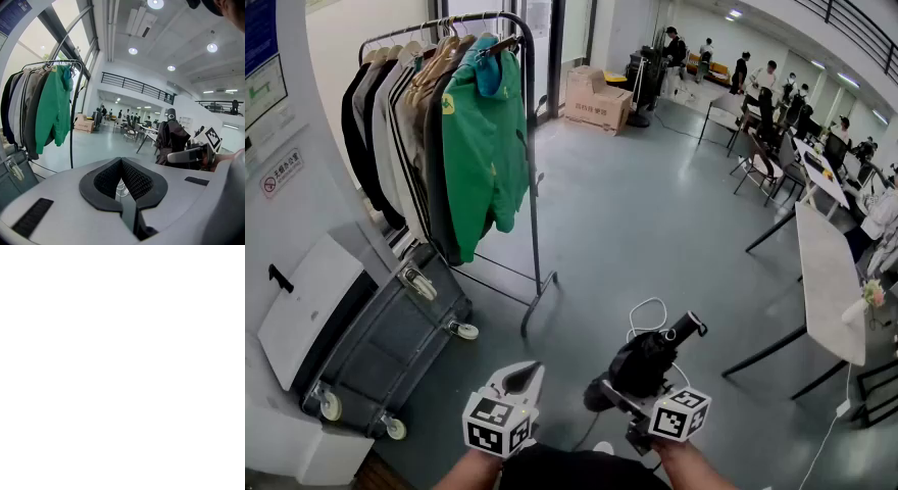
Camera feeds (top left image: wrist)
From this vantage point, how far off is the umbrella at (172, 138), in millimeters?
173 millimeters.

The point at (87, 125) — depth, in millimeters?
I'd say 2926 millimeters.

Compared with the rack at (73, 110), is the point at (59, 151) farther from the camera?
Yes

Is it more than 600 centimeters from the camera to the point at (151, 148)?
No

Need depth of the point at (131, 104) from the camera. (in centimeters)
Approximately 540.8 centimeters.

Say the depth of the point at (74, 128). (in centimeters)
Estimated at 283.3 centimeters.

